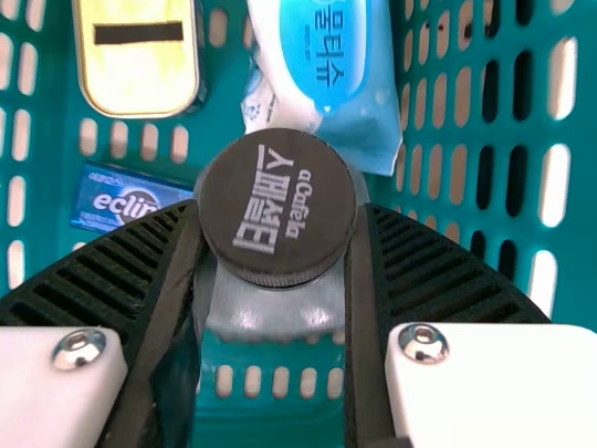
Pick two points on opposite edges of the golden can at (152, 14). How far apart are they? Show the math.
Physical size ≈ 5.9 cm
Endpoints: (75, 21), (200, 10)
Size in the image = √((200 - 75)² + (21 - 10)²) = 125 px
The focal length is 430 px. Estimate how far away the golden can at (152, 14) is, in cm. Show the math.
Depth = focal length · physical size / size in the image = 430 · 5.9 / 125 = 20.3 cm
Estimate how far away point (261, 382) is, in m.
0.27
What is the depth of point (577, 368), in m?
0.06
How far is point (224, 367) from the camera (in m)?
0.26
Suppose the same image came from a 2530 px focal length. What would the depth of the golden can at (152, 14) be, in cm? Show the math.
Depth = focal length · physical size / size in the image = 2530 · 5.9 / 125 = 119.4 cm
